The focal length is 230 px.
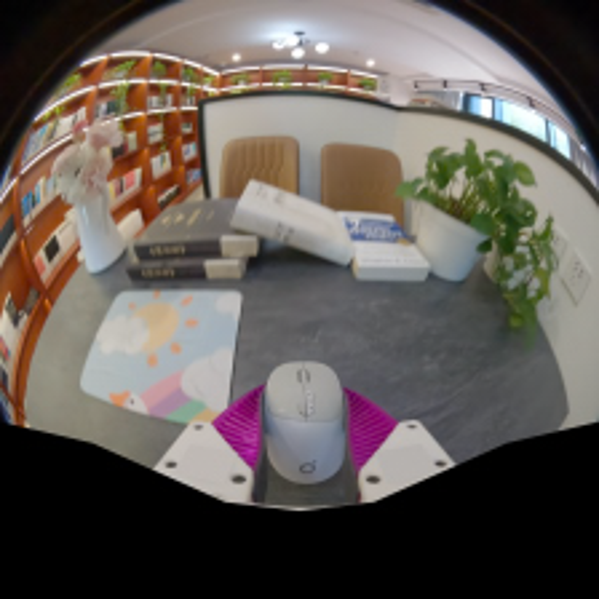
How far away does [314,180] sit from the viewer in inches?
49.24

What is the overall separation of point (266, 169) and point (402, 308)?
104.3 centimetres

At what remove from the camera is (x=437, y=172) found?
28.7cm

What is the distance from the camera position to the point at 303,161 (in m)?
1.17

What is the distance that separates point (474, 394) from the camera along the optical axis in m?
0.23

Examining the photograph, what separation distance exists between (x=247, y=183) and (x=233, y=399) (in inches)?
44.57

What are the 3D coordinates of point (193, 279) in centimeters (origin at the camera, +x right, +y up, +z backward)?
(-18.1, 3.3, -37.0)

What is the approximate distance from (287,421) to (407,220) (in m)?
1.25

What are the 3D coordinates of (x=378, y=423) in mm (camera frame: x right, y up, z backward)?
(39, -62, -100)

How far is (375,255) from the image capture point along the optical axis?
38.7 cm

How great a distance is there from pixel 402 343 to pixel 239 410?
24.9 cm

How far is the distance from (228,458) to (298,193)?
4.034 ft

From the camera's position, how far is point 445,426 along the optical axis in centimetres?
20.4

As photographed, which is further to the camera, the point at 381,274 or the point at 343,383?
the point at 381,274

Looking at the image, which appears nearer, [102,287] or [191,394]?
[191,394]

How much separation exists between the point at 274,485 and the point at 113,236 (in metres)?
0.57

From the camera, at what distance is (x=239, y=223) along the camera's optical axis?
0.34 metres

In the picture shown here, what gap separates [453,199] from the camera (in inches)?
13.12

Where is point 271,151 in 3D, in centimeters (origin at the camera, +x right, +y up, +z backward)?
(-14.5, 75.0, -101.2)

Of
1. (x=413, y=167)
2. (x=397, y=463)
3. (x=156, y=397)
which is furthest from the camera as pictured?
(x=413, y=167)

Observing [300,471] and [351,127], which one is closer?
[300,471]

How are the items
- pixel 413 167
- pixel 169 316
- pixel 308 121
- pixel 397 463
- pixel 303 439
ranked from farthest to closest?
pixel 308 121
pixel 413 167
pixel 169 316
pixel 303 439
pixel 397 463

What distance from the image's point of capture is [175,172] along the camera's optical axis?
7.963 ft
